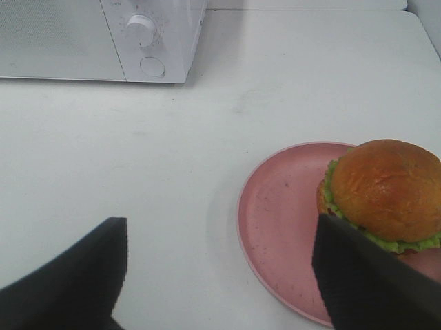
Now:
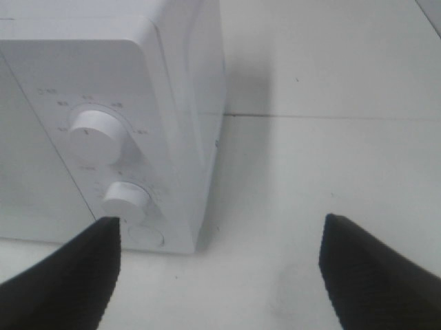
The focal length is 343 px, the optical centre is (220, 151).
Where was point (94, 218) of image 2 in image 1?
[117, 53]
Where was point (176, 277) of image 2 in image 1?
[173, 99]
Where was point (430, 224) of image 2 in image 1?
[347, 69]
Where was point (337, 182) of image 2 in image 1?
[288, 48]
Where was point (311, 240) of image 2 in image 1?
[265, 79]
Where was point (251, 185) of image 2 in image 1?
[225, 51]
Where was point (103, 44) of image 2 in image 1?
out of view
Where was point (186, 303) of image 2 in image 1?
[180, 111]
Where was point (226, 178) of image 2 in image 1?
[207, 47]
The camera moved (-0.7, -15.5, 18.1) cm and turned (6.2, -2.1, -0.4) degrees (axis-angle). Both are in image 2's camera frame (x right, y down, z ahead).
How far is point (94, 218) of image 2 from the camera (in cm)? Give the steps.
In image 1: (117, 53)
Lens distortion: small
Without the rotation = (117, 53) rotated by (-6.2, 2.1, 0.4) degrees = (133, 92)
Parallax in y = 92 - 218 = -126 px
Pixels from centre = 92 - 151 = -59 px
Depth = (focal length · move down - pixels from centre · move ahead) / parallax = (343 · (-15.5) - (-59) · 18.1) / (-126) = (-5316.5 - (-1067.9)) / (-126) = -4248.6 / (-126) = 33.7 cm
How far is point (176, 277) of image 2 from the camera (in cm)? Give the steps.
In image 1: (173, 99)
Lens distortion: small
Without the rotation = (173, 99) rotated by (-6.2, 2.1, 0.4) degrees = (186, 136)
Parallax in y = 136 - 277 = -141 px
Pixels from centre = 136 - 151 = -15 px
Depth = (focal length · move down - pixels from centre · move ahead) / parallax = (343 · (-15.5) - (-15) · 18.1) / (-141) = (-5316.5 - (-271.5)) / (-141) = -5045 / (-141) = 35.8 cm
